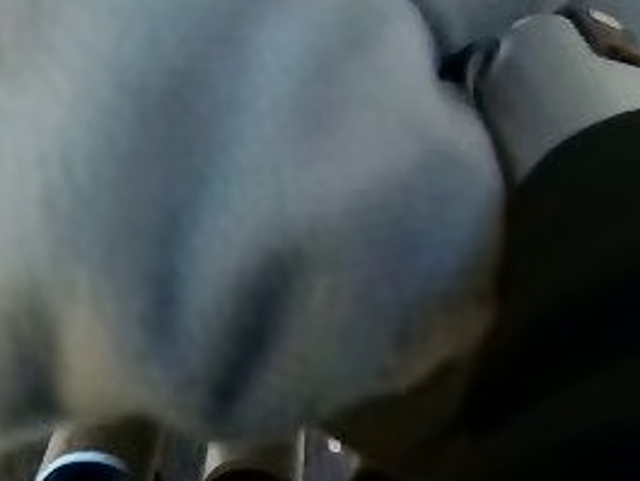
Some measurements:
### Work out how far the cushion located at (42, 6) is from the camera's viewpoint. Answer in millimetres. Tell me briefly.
I'd estimate 60 mm.

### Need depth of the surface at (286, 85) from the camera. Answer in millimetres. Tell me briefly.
Close to 67 mm.

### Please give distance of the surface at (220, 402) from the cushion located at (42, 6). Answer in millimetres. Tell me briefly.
The distance is about 39 mm.

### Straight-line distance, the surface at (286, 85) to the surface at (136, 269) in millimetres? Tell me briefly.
The distance is about 21 mm.

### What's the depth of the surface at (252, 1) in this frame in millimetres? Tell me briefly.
Close to 67 mm.

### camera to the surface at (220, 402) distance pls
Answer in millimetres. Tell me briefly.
Depth: 72 mm.

